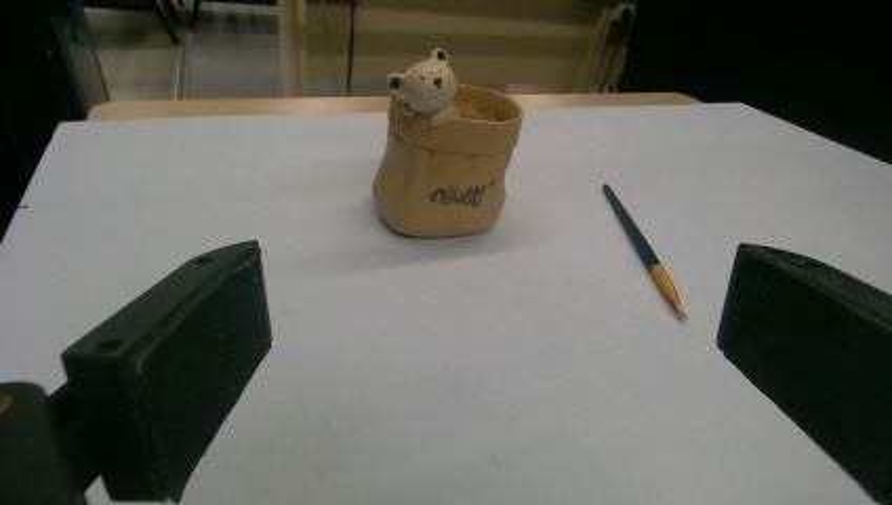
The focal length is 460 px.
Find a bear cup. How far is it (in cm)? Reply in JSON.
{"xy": [438, 186], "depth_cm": 25.8}
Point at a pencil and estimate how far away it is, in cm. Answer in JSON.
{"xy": [642, 247], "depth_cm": 30.2}
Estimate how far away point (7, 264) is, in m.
0.22
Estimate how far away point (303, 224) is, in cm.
28.0
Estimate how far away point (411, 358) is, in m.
0.21
